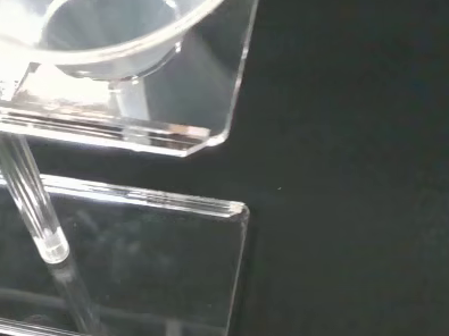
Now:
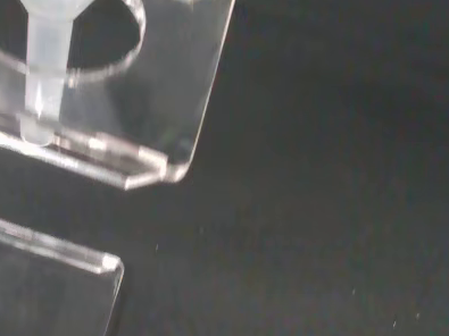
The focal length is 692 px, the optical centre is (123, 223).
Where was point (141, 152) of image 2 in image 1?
[190, 131]
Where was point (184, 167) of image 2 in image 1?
[222, 134]
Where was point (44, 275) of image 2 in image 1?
[179, 227]
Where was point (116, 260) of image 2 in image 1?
[241, 205]
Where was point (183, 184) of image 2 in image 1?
[297, 122]
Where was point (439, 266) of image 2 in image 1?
out of view
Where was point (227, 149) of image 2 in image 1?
[338, 78]
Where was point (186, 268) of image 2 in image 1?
[308, 200]
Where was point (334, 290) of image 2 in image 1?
out of view
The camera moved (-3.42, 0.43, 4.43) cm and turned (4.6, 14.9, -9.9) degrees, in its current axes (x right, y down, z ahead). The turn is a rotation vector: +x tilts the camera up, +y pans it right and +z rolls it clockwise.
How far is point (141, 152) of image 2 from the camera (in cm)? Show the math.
Same point in image 1: (190, 131)
Lens distortion: small
Without the rotation = (190, 131) rotated by (-4.6, -14.9, 9.9) degrees = (20, 184)
Parallax in x = 20 - 141 = -121 px
Pixels from centre = 20 - 123 = -103 px
Depth = (focal length · move right - pixels from centre · move ahead) / parallax = (692 · (-3.42) - (-103) · 4.43) / (-121) = (-2366.64 - (-456.29)) / (-121) = -1910.35 / (-121) = 15.8 cm
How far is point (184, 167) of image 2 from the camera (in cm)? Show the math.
Same point in image 1: (222, 134)
Lens distortion: small
Without the rotation = (222, 134) rotated by (-4.6, -14.9, 9.9) degrees = (51, 193)
Parallax in x = 51 - 184 = -133 px
Pixels from centre = 51 - 123 = -72 px
Depth = (focal length · move right - pixels from centre · move ahead) / parallax = (692 · (-3.42) - (-72) · 4.43) / (-133) = (-2366.64 - (-318.96)) / (-133) = -2047.68 / (-133) = 15.4 cm
